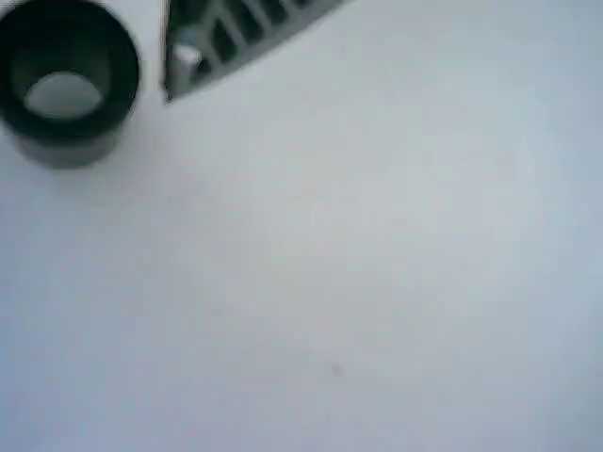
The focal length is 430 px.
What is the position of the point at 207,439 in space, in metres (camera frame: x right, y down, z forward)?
(-0.037, 0.093, 0.182)

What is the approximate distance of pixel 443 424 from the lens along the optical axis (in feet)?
0.585

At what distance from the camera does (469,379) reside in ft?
0.584

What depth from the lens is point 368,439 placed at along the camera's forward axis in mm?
179

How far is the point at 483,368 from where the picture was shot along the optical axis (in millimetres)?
178

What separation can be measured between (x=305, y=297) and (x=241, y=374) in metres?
0.042

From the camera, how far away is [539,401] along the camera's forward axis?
0.582 ft

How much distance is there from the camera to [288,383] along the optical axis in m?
0.180

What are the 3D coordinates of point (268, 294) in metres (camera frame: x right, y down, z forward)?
(-0.012, 0.032, 0.180)

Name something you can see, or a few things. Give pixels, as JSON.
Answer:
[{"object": "black sleeve", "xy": [66, 85]}]

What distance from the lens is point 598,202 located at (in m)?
0.176

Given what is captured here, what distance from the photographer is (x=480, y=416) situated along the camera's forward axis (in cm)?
17.8
